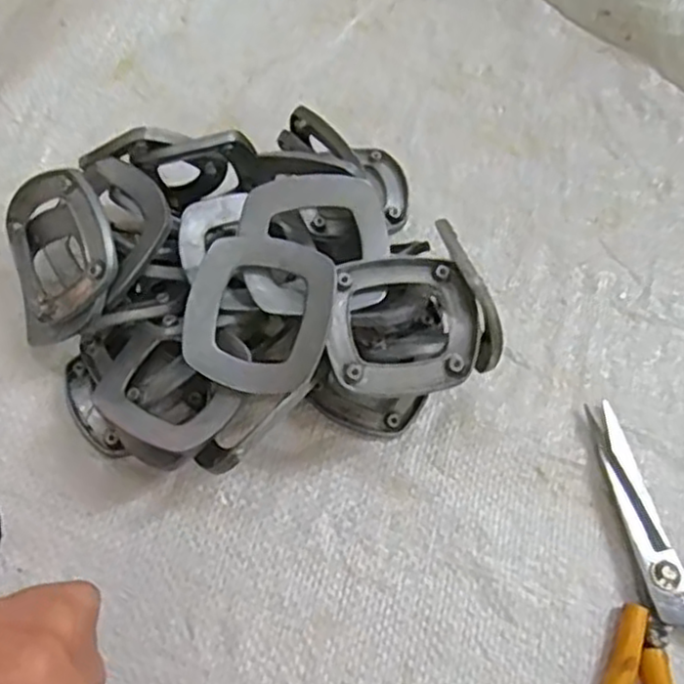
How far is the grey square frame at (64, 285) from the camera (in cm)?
32.0
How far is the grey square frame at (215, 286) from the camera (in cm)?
28.9
